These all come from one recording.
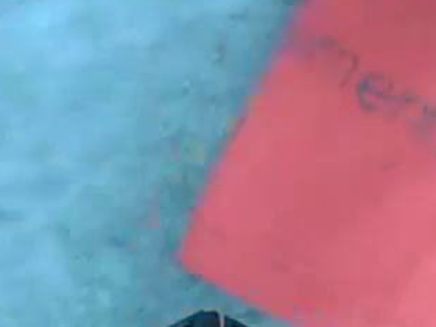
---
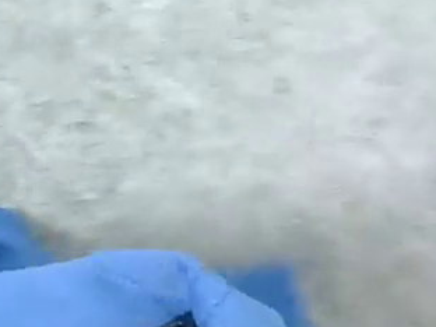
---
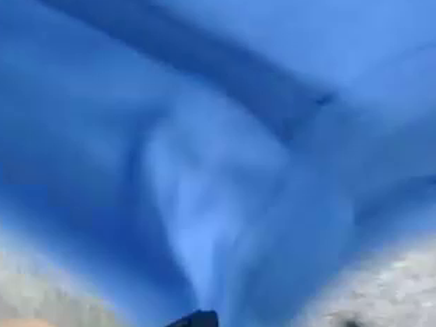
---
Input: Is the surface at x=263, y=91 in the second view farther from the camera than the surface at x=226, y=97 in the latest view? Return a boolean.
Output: True
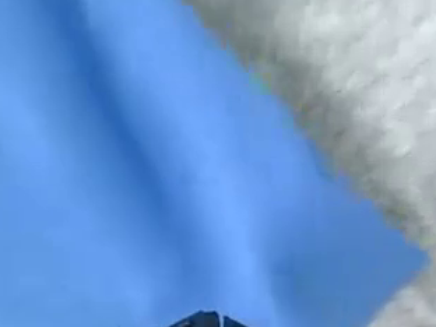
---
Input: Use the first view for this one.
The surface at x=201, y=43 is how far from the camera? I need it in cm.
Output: 22.7 cm.
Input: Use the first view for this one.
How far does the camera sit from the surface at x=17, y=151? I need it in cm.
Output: 23.3 cm.
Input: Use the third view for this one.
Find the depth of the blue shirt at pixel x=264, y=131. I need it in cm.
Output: 15.9 cm.
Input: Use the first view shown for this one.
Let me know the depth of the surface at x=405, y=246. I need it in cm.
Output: 22.1 cm.
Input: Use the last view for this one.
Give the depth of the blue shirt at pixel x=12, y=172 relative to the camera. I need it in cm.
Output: 15.7 cm.
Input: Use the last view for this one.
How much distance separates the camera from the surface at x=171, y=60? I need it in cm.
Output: 15.2 cm.
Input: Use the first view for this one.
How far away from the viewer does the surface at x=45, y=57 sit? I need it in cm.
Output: 22.8 cm.
